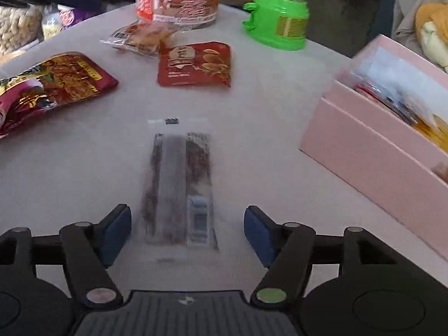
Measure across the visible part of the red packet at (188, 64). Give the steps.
True size ≈ 7.2 cm
Opposite edges: (159, 64), (231, 64)
Size in the image = 231 - 159 = 72 px
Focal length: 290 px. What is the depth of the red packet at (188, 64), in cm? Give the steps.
Depth = focal length · true size / size in the image = 290 · 7.2 / 72 = 29.0 cm
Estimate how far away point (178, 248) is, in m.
0.15
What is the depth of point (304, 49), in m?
0.35
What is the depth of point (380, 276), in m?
0.05
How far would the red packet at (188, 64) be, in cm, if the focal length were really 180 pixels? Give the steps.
Depth = focal length · true size / size in the image = 180 · 7.2 / 72 = 18.0 cm
